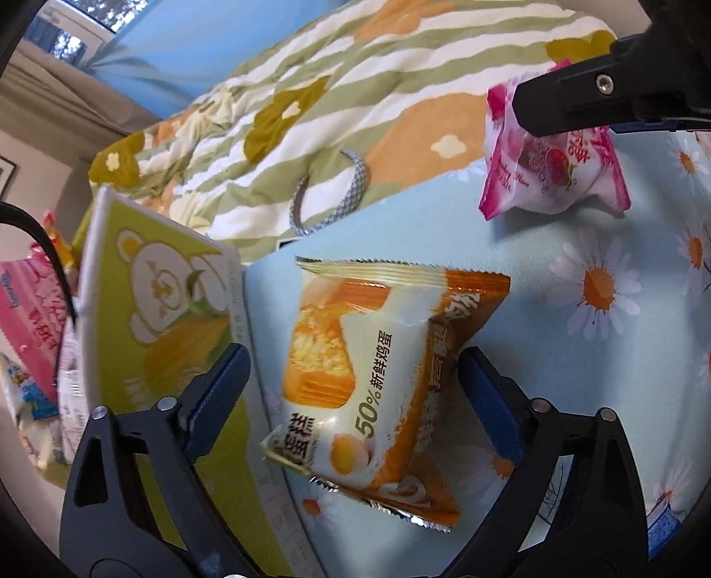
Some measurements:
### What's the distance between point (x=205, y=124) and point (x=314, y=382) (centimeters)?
86.4

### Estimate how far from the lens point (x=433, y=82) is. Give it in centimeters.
39.1

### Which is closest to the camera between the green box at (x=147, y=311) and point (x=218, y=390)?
point (x=218, y=390)

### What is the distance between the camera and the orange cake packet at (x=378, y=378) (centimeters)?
8.7

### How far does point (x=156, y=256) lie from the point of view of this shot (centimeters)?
11.9

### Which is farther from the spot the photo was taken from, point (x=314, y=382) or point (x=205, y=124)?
point (x=205, y=124)

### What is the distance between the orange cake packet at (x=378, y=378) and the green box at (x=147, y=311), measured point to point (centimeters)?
10.9

